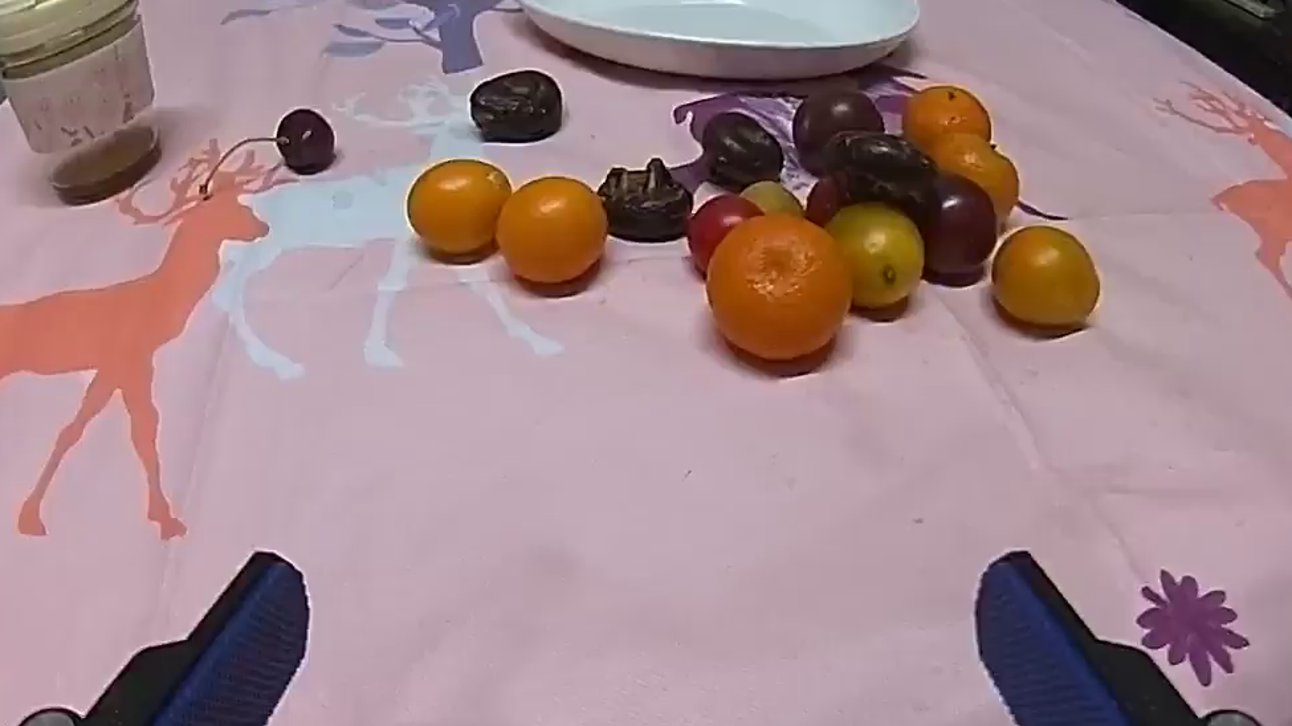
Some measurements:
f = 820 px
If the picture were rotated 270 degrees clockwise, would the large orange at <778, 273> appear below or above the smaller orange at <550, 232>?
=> Above.
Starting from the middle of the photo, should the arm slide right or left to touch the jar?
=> Left.
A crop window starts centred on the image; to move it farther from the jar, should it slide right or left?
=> Right.
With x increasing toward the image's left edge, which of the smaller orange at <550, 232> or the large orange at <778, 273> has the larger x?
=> The smaller orange.
